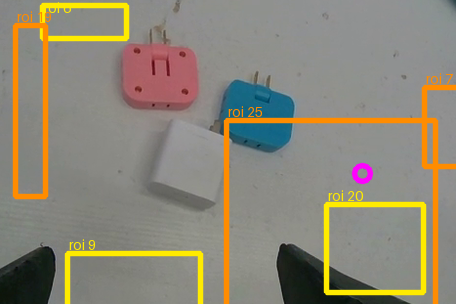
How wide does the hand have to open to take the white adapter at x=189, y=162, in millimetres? 52
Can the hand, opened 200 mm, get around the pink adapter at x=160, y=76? Yes
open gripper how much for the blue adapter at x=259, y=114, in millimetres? 67
